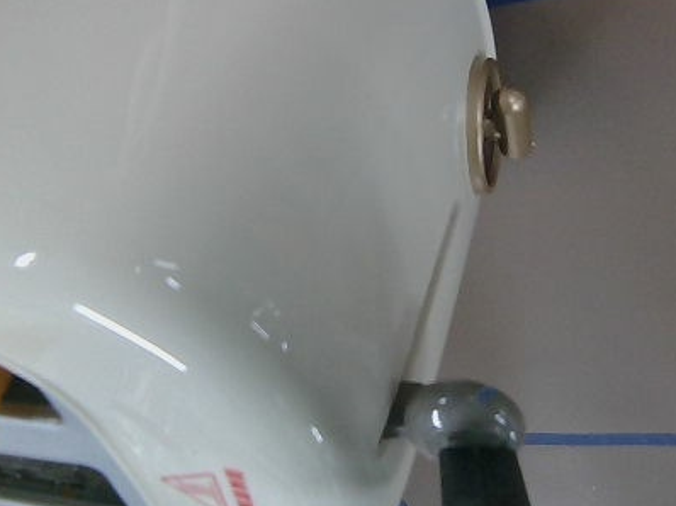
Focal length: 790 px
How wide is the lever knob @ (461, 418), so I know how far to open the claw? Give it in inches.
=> 0.5 in
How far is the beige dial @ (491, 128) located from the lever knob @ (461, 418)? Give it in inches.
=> Close to 3.6 in.
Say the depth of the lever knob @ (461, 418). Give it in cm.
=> The lever knob @ (461, 418) sits about 15.2 cm away.
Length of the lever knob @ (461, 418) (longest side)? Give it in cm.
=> I make the lever knob @ (461, 418) about 2.3 cm.
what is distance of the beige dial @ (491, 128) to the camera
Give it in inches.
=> 8.5 in, roughly.
